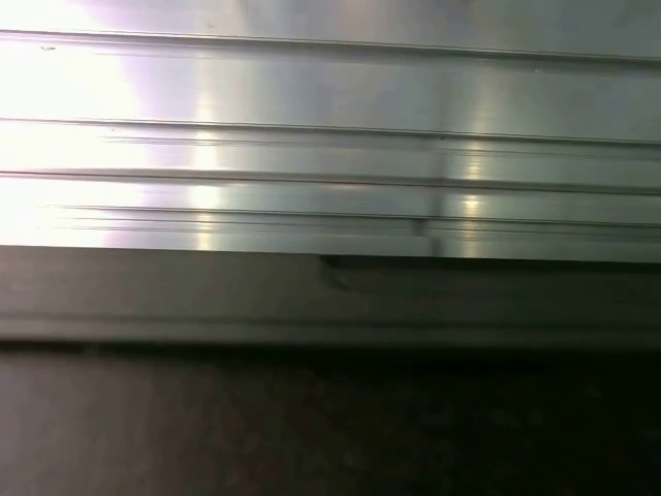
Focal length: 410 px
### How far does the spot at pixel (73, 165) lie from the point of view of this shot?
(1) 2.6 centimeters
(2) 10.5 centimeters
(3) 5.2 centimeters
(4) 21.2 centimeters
(4)

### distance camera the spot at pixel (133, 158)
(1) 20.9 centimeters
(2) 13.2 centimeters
(1)

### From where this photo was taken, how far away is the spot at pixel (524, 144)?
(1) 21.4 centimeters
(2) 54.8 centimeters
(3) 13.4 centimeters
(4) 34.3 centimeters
(1)

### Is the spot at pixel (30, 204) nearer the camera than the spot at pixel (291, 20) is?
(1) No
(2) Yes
(1)

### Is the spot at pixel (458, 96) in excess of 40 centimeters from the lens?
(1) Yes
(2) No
(2)

